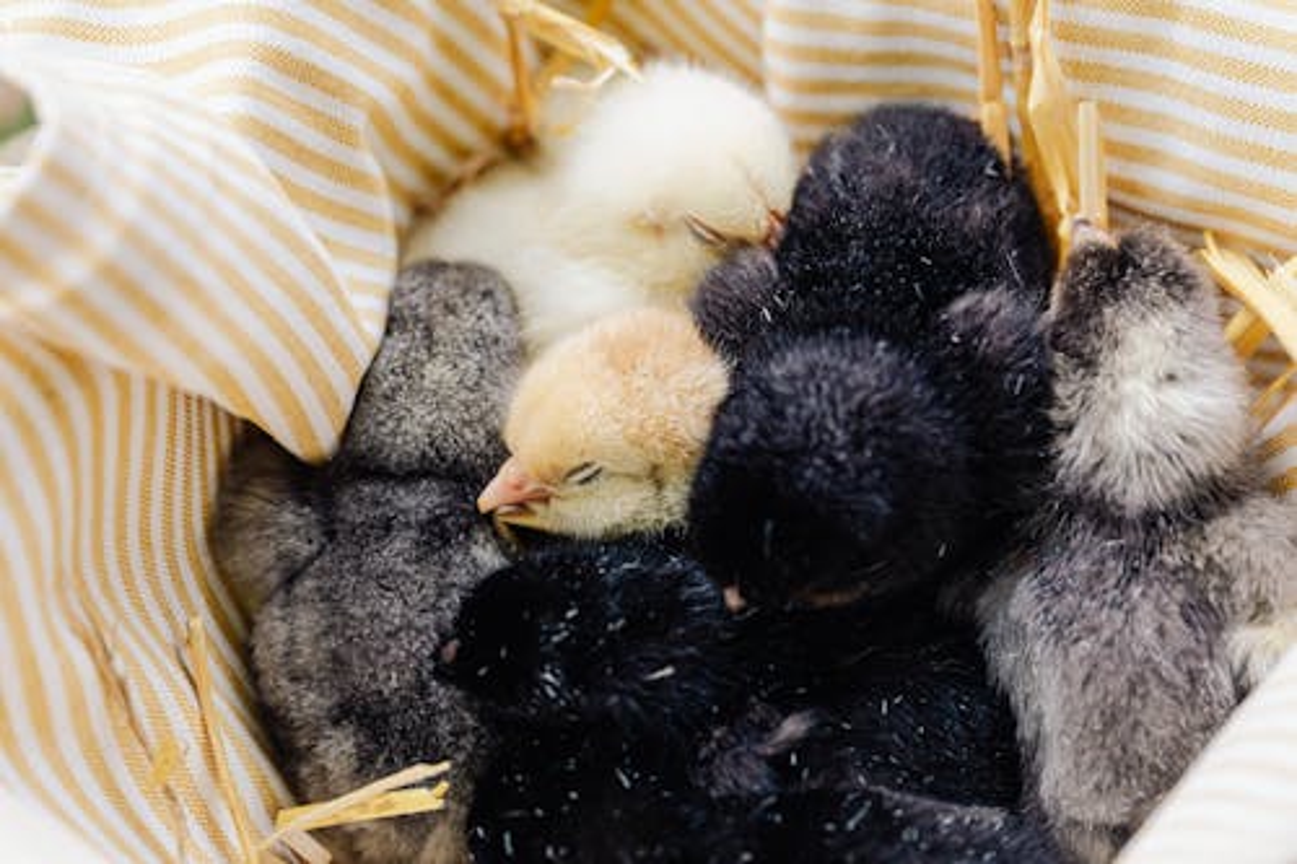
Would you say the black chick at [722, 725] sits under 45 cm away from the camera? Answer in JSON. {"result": true}
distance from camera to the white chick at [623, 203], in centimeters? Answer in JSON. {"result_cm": 32}
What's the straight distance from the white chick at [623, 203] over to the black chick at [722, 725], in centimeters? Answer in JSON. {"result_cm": 9}
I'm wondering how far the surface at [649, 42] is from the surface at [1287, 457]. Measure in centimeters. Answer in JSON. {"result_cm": 13}
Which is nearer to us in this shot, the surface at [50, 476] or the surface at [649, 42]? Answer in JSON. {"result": "surface at [50, 476]"}
